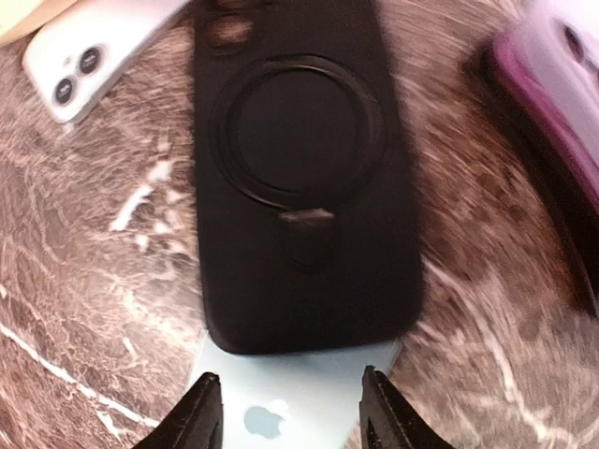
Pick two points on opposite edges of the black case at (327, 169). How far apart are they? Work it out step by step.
Real size ≈ 7.2 cm
Edges: (197, 179), (410, 163)
Size in the image = √((410 − 197)² + (179 − 163)²) = 214 px
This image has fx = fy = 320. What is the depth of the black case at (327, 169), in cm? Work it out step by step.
Distance = focal length × real size ÷ size in the image = 320 × 7.2 ÷ 214 = 10.8 cm
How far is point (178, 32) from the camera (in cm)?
11.7
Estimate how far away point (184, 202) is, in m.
0.120
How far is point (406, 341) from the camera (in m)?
0.116
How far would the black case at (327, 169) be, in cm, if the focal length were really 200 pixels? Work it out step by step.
Distance = focal length × real size ÷ size in the image = 200 × 7.2 ÷ 214 = 6.7 cm
